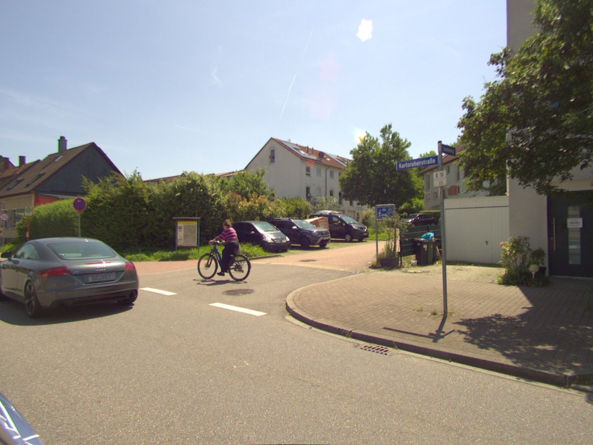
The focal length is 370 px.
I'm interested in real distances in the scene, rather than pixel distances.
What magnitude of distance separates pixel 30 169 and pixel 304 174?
31.7 metres

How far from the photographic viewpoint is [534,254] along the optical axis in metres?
9.33

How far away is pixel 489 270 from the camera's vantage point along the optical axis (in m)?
11.3

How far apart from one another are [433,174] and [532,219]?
43.0 metres

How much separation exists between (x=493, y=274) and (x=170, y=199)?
14.3 metres

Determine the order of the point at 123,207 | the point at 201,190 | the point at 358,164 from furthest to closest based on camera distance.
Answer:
the point at 358,164, the point at 201,190, the point at 123,207

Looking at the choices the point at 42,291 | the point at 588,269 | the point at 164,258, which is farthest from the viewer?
the point at 164,258

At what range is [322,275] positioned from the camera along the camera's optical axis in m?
11.0

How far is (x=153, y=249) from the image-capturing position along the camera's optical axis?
59.2 feet

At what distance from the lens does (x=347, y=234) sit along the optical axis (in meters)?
24.1

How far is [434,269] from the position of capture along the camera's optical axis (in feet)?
39.4

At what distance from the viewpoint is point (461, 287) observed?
27.4 feet

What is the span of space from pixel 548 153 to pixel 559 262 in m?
4.56

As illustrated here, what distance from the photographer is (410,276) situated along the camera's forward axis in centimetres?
1033

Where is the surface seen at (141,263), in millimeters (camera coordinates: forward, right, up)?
(6404, -2691, -698)

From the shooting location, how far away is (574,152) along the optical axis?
18.5 feet

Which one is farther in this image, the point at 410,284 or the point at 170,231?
the point at 170,231

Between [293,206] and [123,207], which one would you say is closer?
[123,207]

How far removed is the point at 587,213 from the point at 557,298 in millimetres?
3250

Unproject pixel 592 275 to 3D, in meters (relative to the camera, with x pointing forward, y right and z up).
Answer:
(8.86, 7.05, -1.23)

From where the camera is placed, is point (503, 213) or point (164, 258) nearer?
point (503, 213)

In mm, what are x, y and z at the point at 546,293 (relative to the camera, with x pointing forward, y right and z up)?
(7563, 5086, -1402)

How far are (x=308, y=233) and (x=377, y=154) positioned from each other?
82.9 ft
